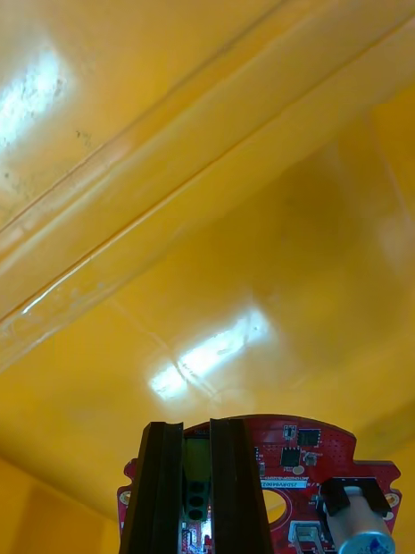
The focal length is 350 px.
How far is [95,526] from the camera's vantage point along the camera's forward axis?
27.9 centimetres

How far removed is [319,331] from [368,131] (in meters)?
0.115

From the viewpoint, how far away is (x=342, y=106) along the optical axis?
9.5cm

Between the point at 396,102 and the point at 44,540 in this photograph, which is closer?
the point at 396,102

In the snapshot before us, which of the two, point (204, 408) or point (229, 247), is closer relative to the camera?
point (229, 247)

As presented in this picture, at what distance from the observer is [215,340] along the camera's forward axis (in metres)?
0.212

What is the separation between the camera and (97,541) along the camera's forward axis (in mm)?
274

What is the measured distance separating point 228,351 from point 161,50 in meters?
0.162

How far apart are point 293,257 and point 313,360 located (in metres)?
0.078

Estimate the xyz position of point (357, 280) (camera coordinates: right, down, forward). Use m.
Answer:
(0.086, 0.002, 0.203)

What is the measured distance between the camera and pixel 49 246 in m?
0.104

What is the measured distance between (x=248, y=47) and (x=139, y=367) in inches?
6.97

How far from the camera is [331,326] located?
21.7 cm

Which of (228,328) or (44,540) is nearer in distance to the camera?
(228,328)

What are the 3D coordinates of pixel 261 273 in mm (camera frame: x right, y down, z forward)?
(29, -2, 193)

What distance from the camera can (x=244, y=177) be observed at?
101mm

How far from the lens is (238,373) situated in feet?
0.748
